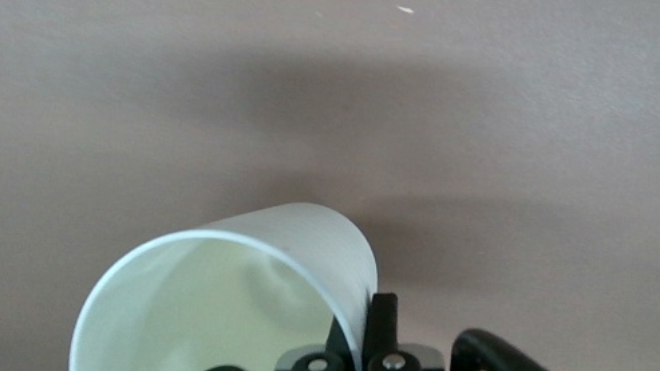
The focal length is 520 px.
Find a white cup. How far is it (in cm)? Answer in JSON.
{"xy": [244, 289], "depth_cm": 19.8}
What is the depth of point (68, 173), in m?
0.253
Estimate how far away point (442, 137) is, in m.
0.235
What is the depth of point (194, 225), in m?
0.249
